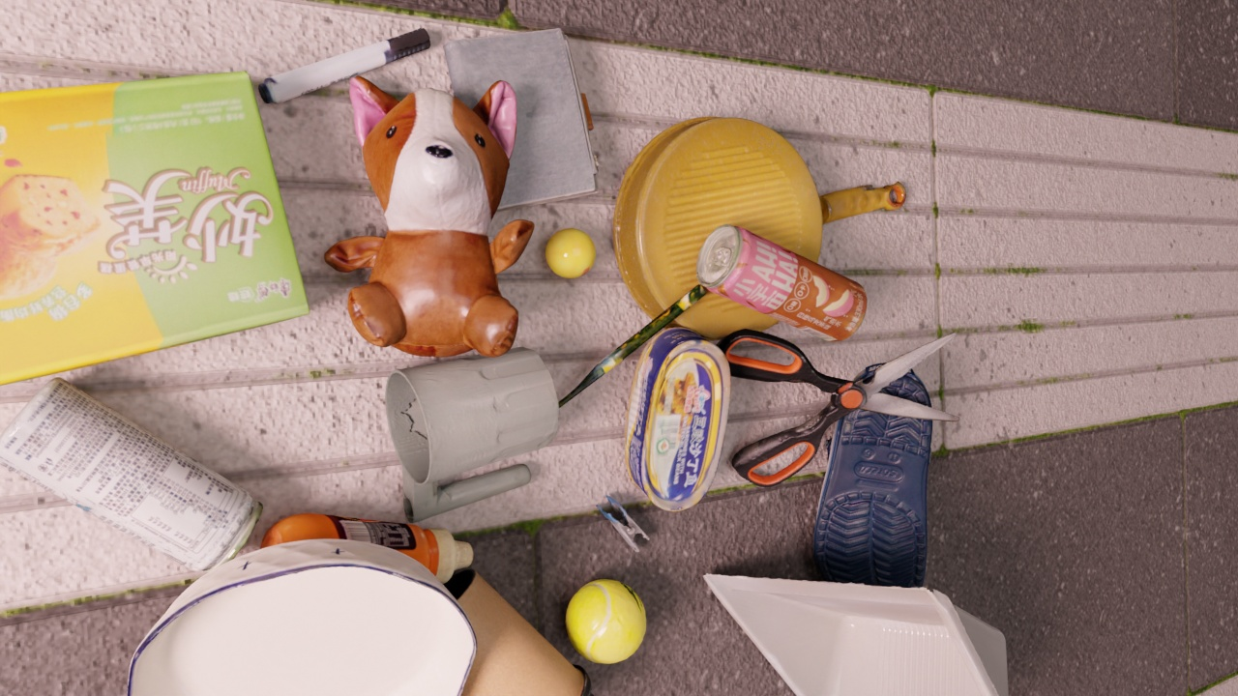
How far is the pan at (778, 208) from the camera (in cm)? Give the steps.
Edges: (615, 201), (905, 201)
Physical size ≈ 27.0 cm
Apparent size = 905 − 615 = 290 px
Focal length ≈ 890 px
Distance from the camera = focal length × physical size / apparent size = 890 × 27.0 / 290 = 82.9 cm
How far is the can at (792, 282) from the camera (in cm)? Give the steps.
Edges: (700, 249), (863, 320)
Physical size ≈ 15.0 cm
Apparent size = √((863 − 700)² + (320 − 249)²) = 178 px
Distance from the camera = focal length × physical size / apparent size = 890 × 15.0 / 178 = 75.0 cm
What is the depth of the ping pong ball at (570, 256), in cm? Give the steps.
Edges: (544, 253), (596, 253)
Physical size ≈ 4.2 cm
Apparent size = 596 − 544 = 52 px
Distance from the camera = focal length × physical size / apparent size = 890 × 4.2 / 52 = 71.9 cm
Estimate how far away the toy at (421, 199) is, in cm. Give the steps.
Edges: (428, 89), (428, 356)
Physical size ≈ 18.6 cm
Apparent size = 356 − 89 = 267 px
Distance from the camera = focal length × physical size / apparent size = 890 × 18.6 / 267 = 62.0 cm
